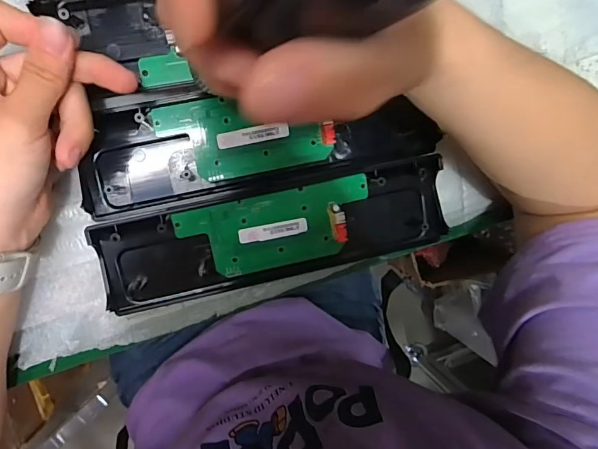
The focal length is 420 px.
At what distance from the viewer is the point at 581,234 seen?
0.856 feet

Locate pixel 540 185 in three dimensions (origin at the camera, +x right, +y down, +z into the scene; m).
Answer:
(0.146, -0.024, 0.266)

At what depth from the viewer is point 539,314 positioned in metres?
0.25

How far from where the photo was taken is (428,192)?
0.32 meters

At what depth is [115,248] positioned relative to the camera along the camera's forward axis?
0.926 feet

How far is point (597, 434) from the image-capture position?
7.97 inches

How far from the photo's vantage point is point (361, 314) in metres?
0.52

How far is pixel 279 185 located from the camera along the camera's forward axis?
29.1 cm

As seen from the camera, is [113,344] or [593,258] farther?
[113,344]

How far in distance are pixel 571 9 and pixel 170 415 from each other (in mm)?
490

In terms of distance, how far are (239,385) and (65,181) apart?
0.700ft

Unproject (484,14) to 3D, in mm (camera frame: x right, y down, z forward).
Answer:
(133, -152, 317)

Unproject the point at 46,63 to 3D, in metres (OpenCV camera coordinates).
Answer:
(-0.122, -0.077, 0.195)

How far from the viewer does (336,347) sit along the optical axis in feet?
1.44

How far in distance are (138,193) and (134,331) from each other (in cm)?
10.3

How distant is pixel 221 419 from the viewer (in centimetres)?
32.2

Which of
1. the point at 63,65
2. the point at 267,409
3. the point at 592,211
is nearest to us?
the point at 63,65

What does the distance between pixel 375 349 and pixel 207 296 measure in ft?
0.78

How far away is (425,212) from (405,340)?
971 mm

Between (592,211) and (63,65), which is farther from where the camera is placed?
(592,211)

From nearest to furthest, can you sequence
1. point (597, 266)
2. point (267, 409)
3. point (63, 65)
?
point (63, 65) → point (597, 266) → point (267, 409)

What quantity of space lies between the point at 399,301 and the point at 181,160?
101.0 centimetres

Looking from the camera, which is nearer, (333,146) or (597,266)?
(597,266)
